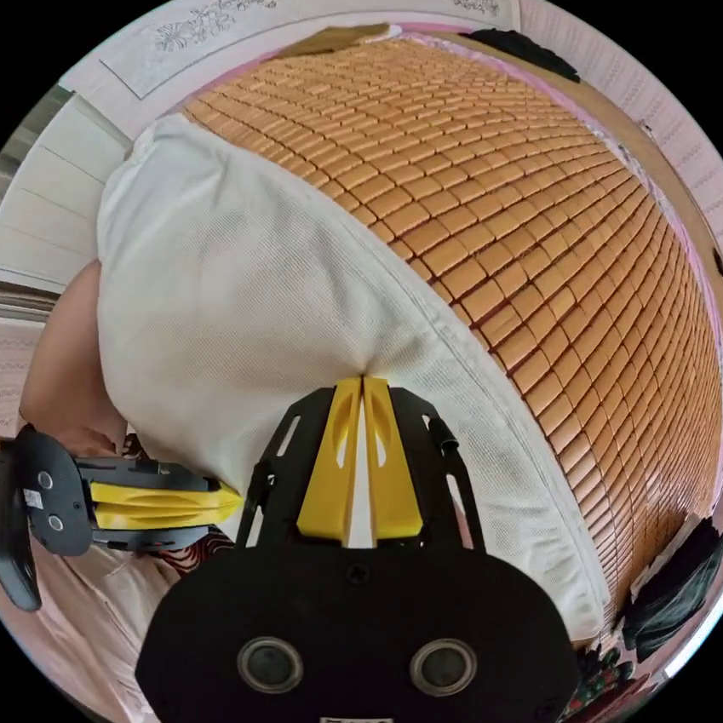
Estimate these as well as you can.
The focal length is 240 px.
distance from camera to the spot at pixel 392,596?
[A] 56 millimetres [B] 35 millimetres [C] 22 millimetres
[B]
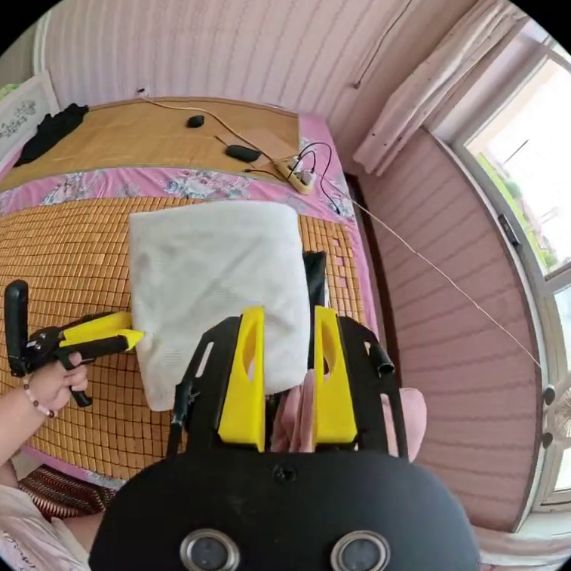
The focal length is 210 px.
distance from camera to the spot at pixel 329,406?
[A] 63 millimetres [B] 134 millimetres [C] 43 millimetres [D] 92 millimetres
[A]
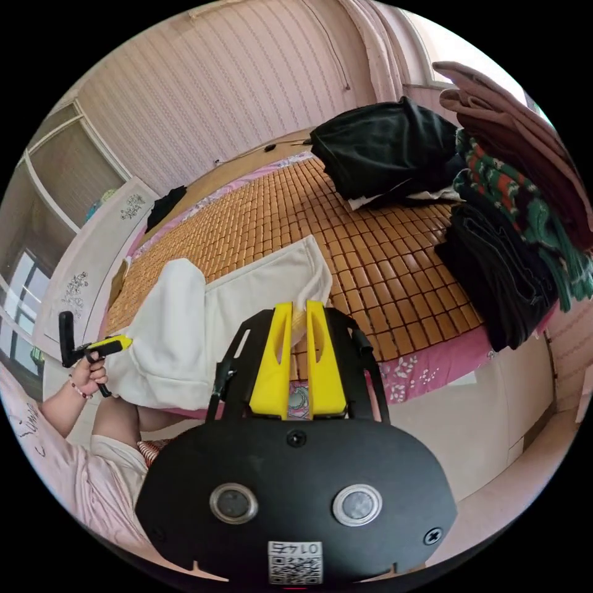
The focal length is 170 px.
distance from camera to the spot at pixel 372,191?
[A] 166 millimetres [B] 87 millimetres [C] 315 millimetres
[C]
